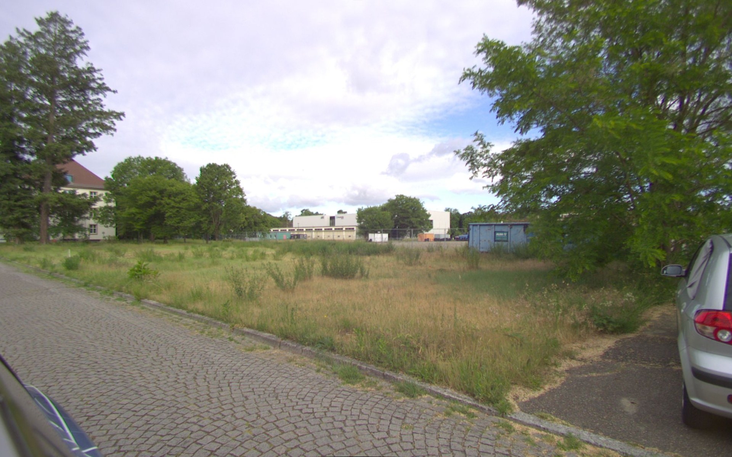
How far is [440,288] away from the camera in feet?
31.2

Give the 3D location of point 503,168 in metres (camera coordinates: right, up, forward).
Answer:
(3.55, 1.42, 9.43)

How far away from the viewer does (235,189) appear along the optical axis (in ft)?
180

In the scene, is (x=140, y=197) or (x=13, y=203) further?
(x=140, y=197)

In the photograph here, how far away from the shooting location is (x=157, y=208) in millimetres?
58845

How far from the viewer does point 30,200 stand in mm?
47872

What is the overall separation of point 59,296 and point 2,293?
1941 mm

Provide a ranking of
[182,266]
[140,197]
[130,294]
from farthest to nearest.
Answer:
[140,197] > [182,266] > [130,294]

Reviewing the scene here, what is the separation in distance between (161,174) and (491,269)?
77.1m

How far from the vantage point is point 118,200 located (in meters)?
75.3

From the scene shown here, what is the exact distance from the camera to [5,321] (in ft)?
22.2

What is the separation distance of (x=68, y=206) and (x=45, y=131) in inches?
396

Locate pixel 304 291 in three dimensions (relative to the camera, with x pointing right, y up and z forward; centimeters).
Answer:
(-148, -168, 1019)

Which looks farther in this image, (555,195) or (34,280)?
(34,280)

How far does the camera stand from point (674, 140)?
233 inches

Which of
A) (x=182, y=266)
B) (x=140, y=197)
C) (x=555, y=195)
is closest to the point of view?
(x=555, y=195)

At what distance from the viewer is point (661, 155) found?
4.89 metres

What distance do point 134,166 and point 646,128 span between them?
284 feet

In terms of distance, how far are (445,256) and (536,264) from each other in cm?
587

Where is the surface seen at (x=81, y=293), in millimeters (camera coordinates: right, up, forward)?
(-8121, -1864, 11062)

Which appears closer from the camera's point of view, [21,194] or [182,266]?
[182,266]

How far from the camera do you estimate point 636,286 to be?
7.16 meters

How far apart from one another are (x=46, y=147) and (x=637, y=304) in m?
63.3
